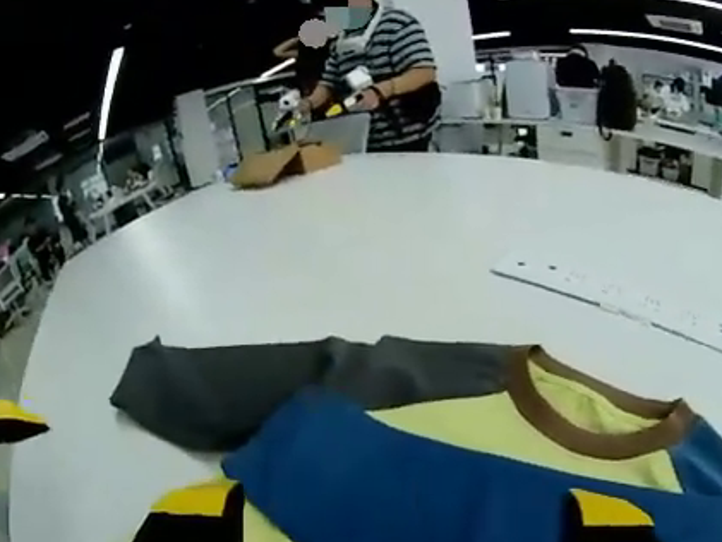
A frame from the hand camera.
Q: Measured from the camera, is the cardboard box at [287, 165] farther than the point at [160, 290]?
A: yep
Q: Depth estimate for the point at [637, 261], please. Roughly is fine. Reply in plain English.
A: The point at [637, 261] lies at roughly 33 cm from the camera.
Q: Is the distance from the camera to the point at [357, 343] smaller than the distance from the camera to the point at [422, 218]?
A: yep
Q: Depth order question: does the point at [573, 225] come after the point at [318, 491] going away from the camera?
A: yep
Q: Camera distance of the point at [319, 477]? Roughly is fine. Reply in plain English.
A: The point at [319, 477] lies at roughly 18 cm from the camera.
